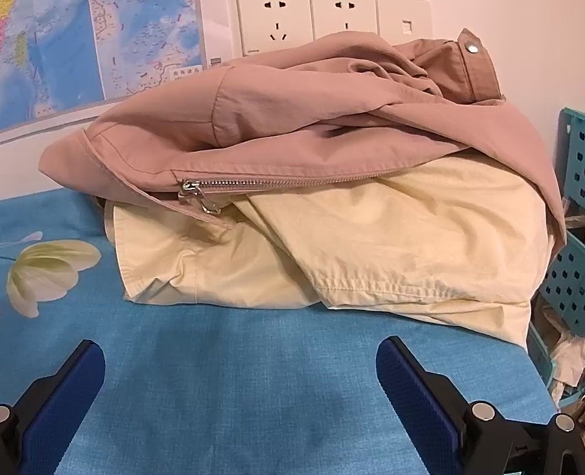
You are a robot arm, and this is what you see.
Measured from the camera, the pale yellow garment at x=349, y=246 sits behind the blue floral cloth at x=239, y=416 by 31 millimetres.
The dusty-pink zip jacket at x=294, y=130 lies at roughly 212 millimetres from the camera.
The distance between the lens and the surface at x=124, y=221 is 210 millimetres.
